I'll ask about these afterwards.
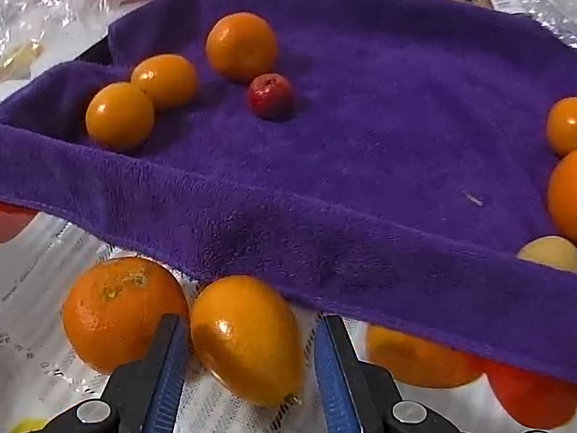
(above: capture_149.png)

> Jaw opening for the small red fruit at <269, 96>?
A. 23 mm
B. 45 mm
A
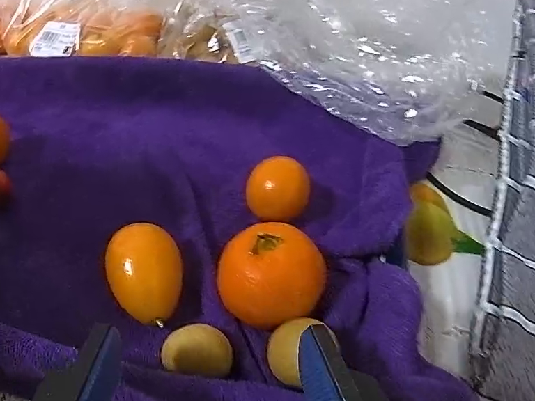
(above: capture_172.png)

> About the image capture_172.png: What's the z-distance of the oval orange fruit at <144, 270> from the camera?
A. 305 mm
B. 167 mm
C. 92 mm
B
